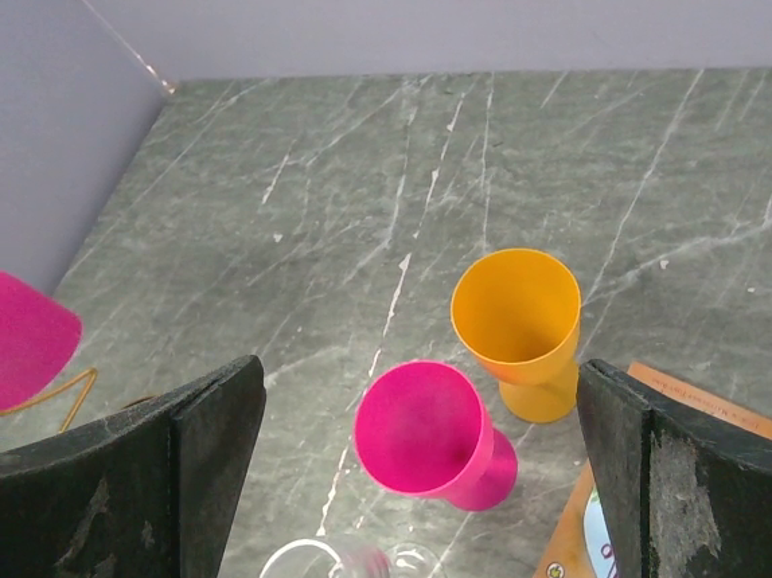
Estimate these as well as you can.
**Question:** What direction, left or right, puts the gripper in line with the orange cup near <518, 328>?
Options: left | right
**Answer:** right

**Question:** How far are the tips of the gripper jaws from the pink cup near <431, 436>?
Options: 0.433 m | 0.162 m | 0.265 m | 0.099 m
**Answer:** 0.265 m

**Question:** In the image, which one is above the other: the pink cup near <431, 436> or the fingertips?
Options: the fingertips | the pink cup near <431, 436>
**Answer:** the fingertips

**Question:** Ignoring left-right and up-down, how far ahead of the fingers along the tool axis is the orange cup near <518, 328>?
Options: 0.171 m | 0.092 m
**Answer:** 0.171 m

